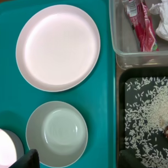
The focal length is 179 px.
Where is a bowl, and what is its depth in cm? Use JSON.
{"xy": [56, 133], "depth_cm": 36.9}
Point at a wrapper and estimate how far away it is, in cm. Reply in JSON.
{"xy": [140, 26], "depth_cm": 33.2}
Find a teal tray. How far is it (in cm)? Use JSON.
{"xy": [107, 106], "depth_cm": 34.9}
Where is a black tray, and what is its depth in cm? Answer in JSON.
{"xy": [121, 106], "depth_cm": 34.0}
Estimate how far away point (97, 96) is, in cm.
35.7
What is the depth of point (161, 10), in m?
0.291
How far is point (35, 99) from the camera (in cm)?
39.2
